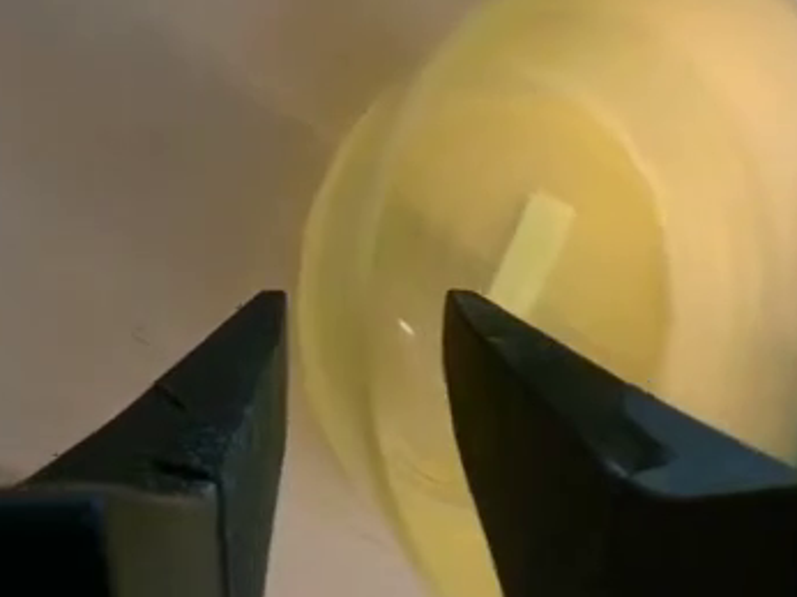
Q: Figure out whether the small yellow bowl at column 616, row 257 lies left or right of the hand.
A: right
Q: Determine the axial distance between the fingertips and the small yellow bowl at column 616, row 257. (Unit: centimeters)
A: 6.7
